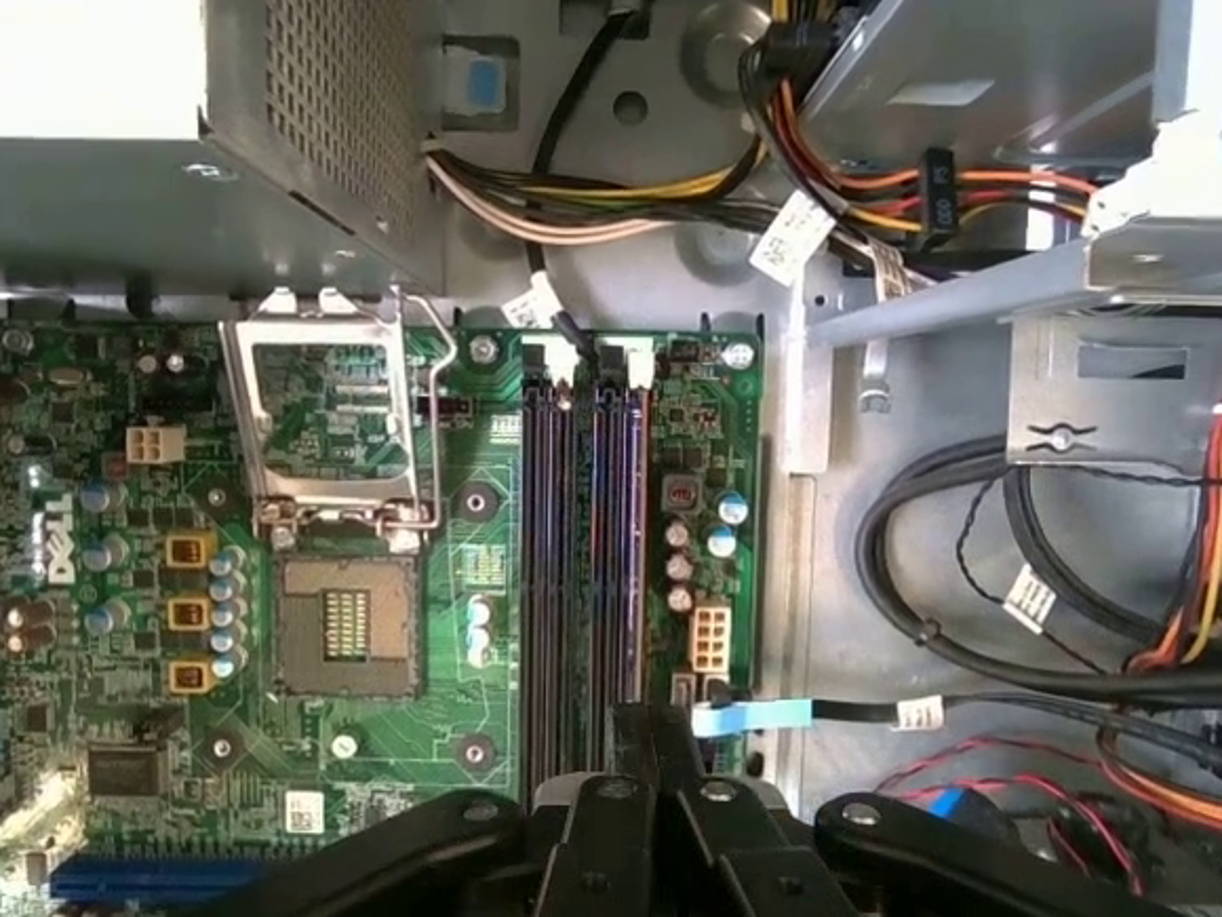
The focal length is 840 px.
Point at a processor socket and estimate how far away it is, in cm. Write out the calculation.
Location: (342, 622)
Endpoints: (279, 627), (416, 627)
Size in the image = 416 - 279 = 137 px
Real size ≈ 4.0 cm
Depth = focal length * real size / size in the image = 840 * 4.0 / 137 = 24.5 cm
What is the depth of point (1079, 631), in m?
0.25
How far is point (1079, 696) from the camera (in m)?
0.23
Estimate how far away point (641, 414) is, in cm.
21.2
